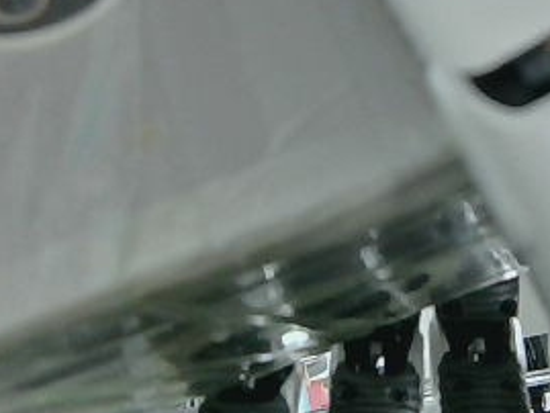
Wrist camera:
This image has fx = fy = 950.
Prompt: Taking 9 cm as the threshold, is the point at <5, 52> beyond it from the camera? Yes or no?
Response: Yes

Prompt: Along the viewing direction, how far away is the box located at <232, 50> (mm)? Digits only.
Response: 109

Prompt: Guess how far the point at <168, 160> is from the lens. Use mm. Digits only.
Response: 110

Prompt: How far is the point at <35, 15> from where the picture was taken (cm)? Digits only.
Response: 12.4

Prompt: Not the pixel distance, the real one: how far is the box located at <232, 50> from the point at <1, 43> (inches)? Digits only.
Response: 1.3

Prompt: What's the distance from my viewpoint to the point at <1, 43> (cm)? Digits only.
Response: 12.3

